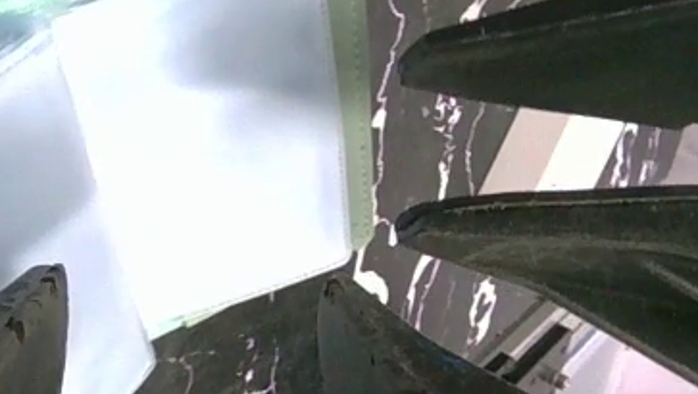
Operator: I want to know how far the point at (537, 147) is from the camera. I need it in centimetres. A rough figure will do. Say it as you would aloud.
Robot: thirty-six centimetres
Operator: Guess how far the point at (439, 123) is from the lens. I need it in centimetres. A rough figure will do. Say it as you would aloud.
Robot: thirty-one centimetres
Operator: What's the range from the camera to the point at (45, 248), in centimetres? A rough figure will do. Say it as you would aloud.
Robot: sixteen centimetres
Operator: Would you say the point at (166, 346) or the point at (577, 206) is farther from the camera?
Robot: the point at (166, 346)
Operator: From where this photo was taken, how far away is the point at (302, 25), in centimetres? A rough figure will do. Say it as you would aloud.
Robot: eighteen centimetres
